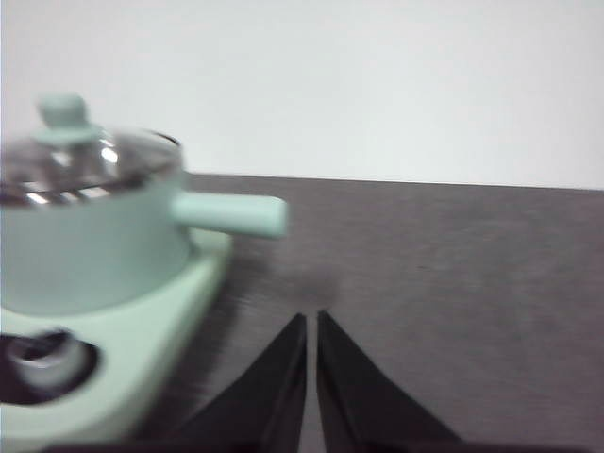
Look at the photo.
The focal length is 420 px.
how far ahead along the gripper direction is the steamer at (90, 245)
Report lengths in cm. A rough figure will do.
15 cm
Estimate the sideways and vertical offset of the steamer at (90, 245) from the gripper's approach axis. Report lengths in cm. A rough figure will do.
14 cm left; 4 cm down
